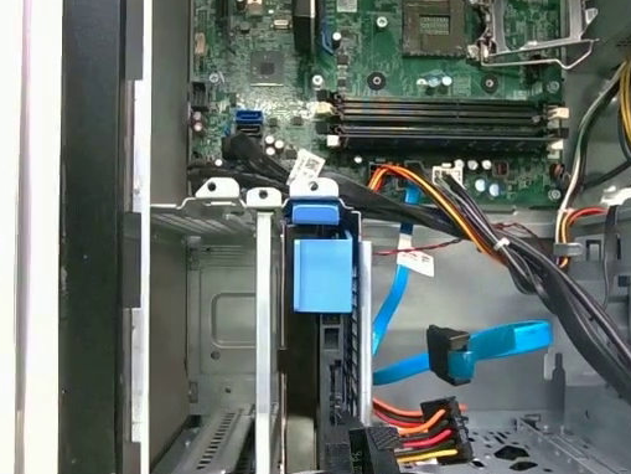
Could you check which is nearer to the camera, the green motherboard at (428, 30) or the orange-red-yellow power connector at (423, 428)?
The orange-red-yellow power connector is closer to the camera.
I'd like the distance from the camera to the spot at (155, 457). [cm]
22.8 centimetres or so.
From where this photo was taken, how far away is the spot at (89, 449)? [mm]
Looks like 154 millimetres.
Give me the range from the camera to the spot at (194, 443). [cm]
That's 24.6 centimetres.
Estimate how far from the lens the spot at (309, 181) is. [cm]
It's about 17.6 centimetres away.
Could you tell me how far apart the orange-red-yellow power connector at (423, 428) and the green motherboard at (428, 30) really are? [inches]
About 10.1 inches.
